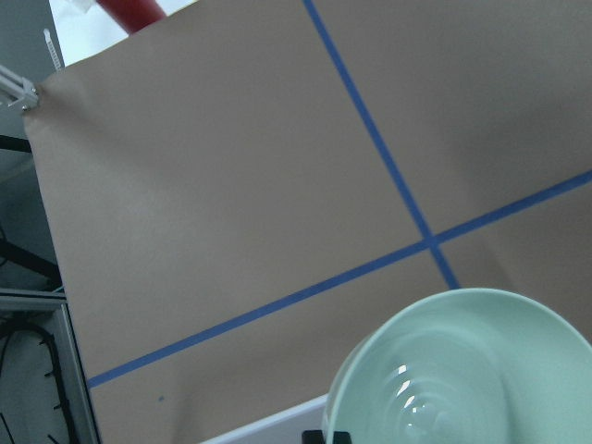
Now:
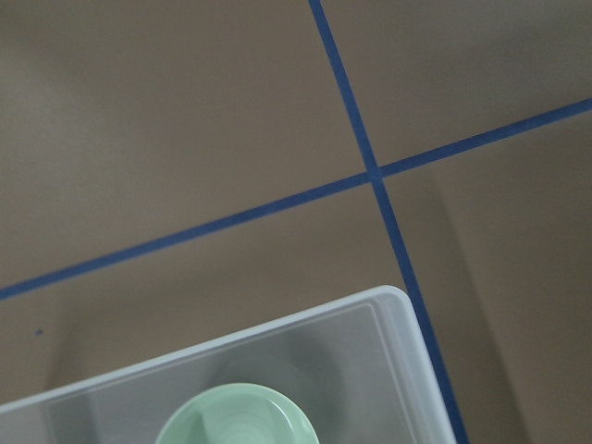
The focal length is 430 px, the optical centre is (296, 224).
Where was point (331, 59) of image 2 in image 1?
[381, 148]
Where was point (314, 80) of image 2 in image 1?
[369, 167]
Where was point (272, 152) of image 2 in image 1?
[339, 231]
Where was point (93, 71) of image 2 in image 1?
[189, 179]
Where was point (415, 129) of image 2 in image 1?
[462, 199]
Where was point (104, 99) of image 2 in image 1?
[200, 201]
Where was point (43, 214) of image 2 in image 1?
[158, 298]
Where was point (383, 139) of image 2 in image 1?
[435, 211]
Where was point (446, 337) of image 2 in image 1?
hidden
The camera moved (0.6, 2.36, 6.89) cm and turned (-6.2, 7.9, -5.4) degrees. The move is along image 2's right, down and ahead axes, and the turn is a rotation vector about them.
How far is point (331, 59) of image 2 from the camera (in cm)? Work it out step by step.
In image 1: (381, 148)
Lens distortion: small
With the camera's turn undone = (381, 148) rotated by (6.2, -7.9, 5.4) degrees = (331, 107)
Parallax in y = 107 - 59 = 48 px
Pixels from centre = 107 - 224 = -117 px
Depth = (focal length × move down - pixels from centre × move ahead) / parallax = (430 × 2.36 - (-117) × 6.89) / 48 = (1014.8 - (-806.13)) / 48 = 1820.93 / 48 = 37.9 cm
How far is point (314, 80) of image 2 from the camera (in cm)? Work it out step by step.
In image 1: (369, 167)
Lens distortion: small
With the camera's turn undone = (369, 167) rotated by (6.2, -7.9, 5.4) degrees = (317, 124)
Parallax in y = 124 - 80 = 44 px
Pixels from centre = 124 - 224 = -100 px
Depth = (focal length × move down - pixels from centre × move ahead) / parallax = (430 × 2.36 - (-100) × 6.89) / 44 = (1014.8 - (-689)) / 44 = 1703.8 / 44 = 38.7 cm
